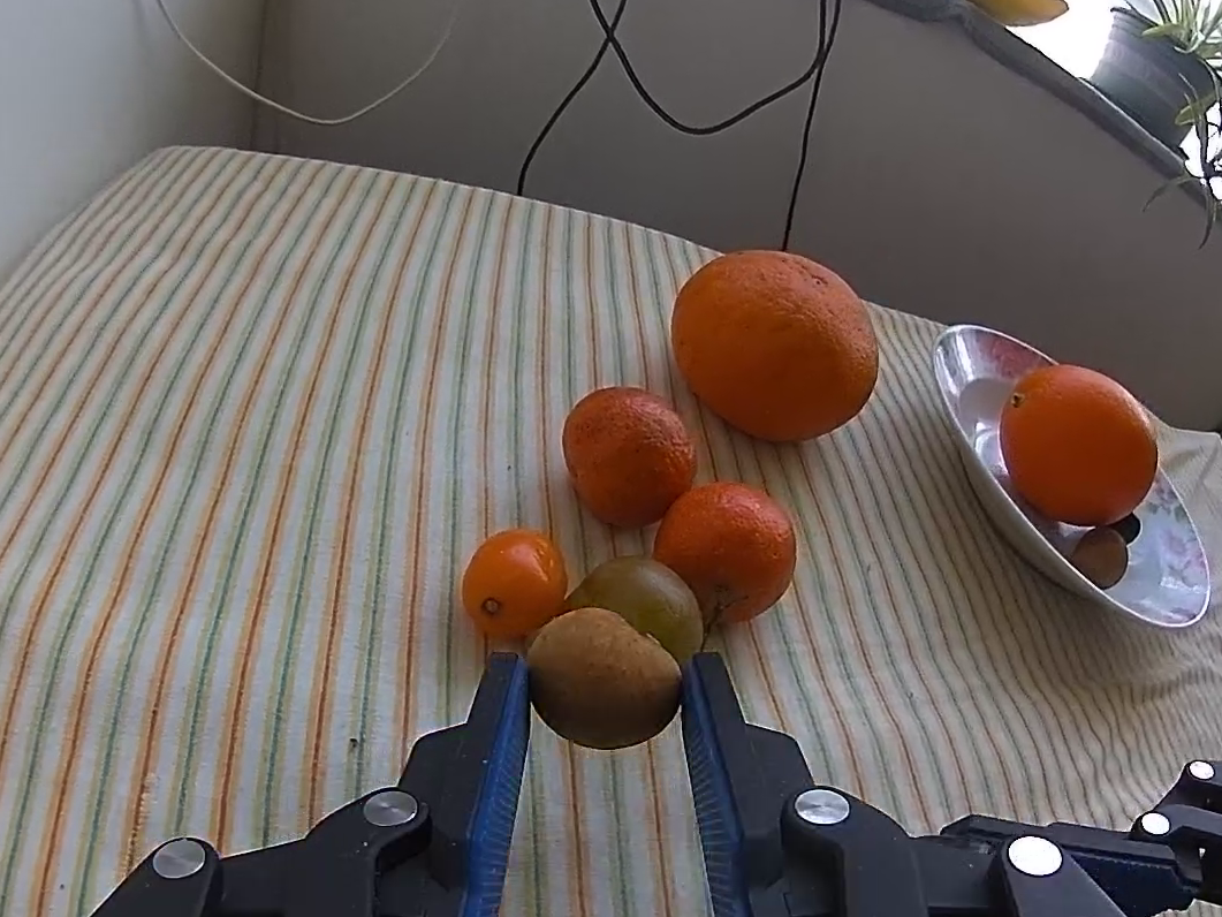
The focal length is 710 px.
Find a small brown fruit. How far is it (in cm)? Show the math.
Pixel: (604, 684)
Endpoints: (530, 678), (680, 678)
Apparent span = 680 - 530 = 150 px
Real span ~ 2.5 cm
Depth = focal length * real span / apparent span = 710 * 2.5 / 150 = 11.8 cm
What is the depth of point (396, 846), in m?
0.072
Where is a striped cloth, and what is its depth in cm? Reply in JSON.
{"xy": [130, 586], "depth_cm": 13.6}
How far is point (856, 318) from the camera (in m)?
0.216
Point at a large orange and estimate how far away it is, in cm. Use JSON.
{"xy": [769, 336], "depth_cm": 20.4}
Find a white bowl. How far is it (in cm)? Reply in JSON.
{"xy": [974, 362], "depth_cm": 29.6}
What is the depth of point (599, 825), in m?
0.136
